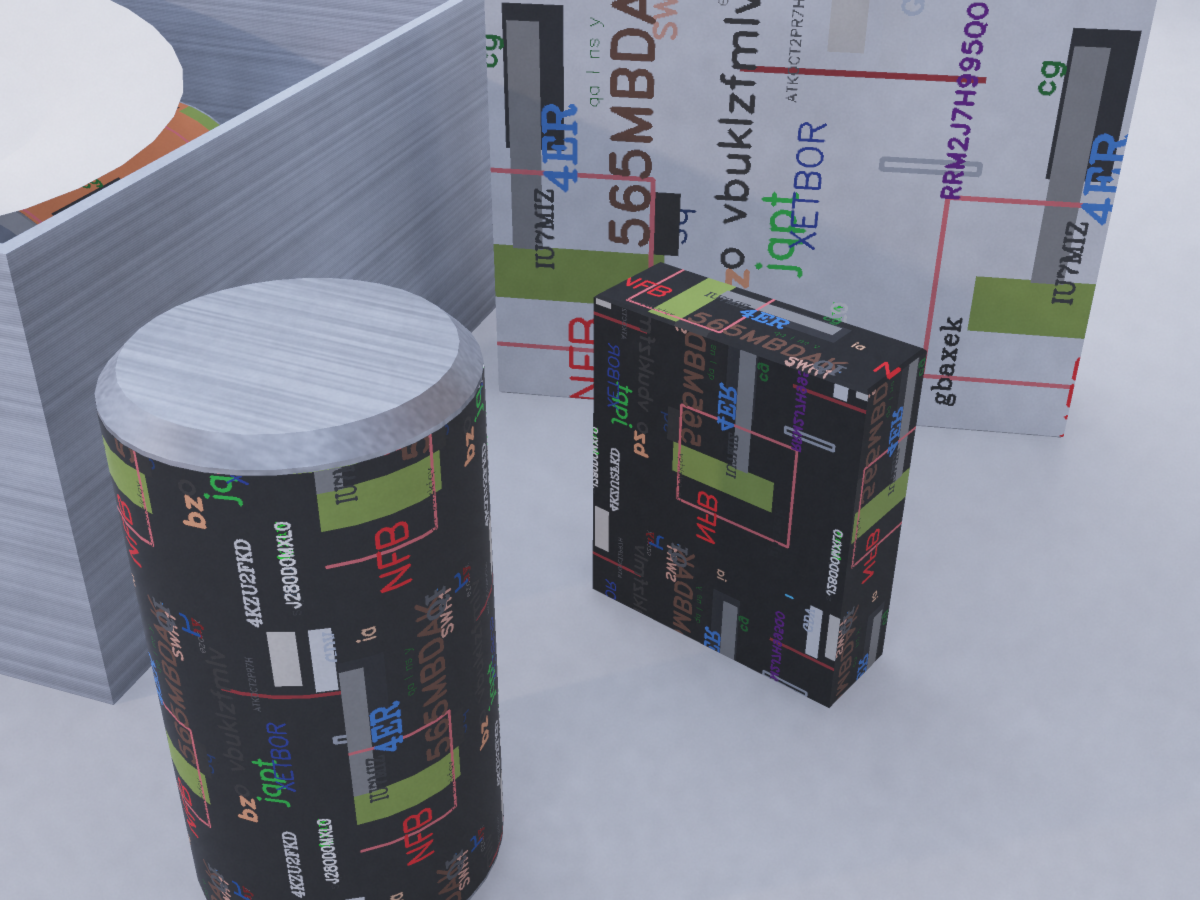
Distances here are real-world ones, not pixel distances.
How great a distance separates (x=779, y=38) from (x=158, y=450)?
0.248 meters

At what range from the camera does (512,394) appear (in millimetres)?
472

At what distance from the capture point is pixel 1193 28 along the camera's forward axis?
0.889m

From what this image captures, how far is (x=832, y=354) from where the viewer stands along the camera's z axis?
30.5cm

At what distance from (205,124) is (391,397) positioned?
0.312 m

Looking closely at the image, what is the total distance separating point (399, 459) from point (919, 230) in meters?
0.249

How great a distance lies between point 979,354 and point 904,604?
0.341 feet

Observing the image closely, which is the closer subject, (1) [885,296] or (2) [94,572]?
(2) [94,572]

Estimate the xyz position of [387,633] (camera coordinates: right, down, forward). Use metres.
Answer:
(-0.036, 0.031, 0.234)

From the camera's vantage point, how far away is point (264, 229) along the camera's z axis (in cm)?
36.4

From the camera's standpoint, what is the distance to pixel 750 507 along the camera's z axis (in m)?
0.326

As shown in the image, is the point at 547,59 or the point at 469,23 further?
the point at 469,23

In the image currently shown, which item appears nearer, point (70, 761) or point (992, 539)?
point (70, 761)

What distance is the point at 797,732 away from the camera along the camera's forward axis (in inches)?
13.03

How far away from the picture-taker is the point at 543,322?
1.494ft

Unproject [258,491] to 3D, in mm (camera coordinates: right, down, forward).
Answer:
(-53, 6, 212)

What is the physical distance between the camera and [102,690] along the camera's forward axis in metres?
0.336
